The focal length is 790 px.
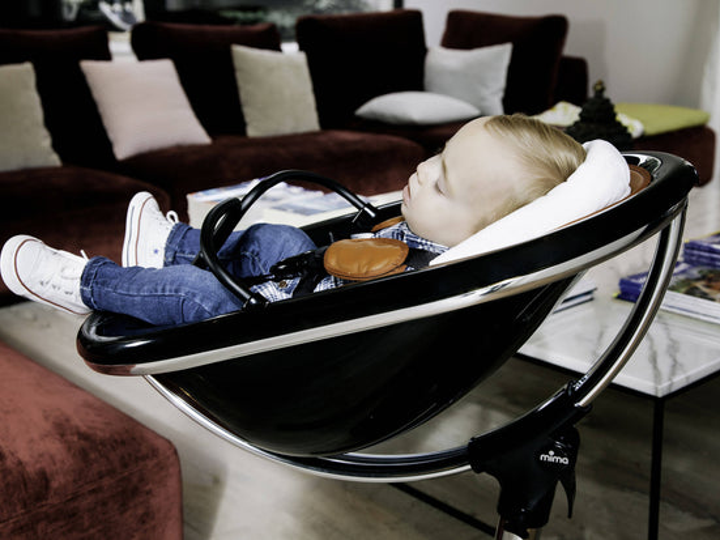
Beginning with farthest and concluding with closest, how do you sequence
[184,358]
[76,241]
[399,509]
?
[76,241]
[399,509]
[184,358]

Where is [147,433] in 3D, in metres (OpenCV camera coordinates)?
(-0.32, 0.25, 1.19)

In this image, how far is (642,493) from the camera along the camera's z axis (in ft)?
4.73

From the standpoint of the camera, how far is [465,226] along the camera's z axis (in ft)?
3.26

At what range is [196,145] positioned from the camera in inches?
119

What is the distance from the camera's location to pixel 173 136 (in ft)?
9.85

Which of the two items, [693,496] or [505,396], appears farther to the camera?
[505,396]

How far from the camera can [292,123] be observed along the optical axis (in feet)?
11.1

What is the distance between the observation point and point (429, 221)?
3.34ft

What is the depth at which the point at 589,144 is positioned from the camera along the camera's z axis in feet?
3.14

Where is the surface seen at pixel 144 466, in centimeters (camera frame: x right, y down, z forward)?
(-31, 29, 115)

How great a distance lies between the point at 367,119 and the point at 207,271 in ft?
9.15

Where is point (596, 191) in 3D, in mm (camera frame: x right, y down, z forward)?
(246, -82, 817)

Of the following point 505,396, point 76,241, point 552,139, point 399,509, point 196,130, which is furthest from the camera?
point 196,130

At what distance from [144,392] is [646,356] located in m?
1.20

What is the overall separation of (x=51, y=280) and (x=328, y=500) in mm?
687

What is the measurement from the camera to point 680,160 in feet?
2.90

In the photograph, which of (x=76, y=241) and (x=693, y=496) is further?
(x=76, y=241)

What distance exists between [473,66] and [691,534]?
283 cm

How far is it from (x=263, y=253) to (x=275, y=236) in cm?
3

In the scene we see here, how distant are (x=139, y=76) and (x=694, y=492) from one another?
7.85 feet

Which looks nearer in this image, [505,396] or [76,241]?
[505,396]

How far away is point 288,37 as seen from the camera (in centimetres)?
484
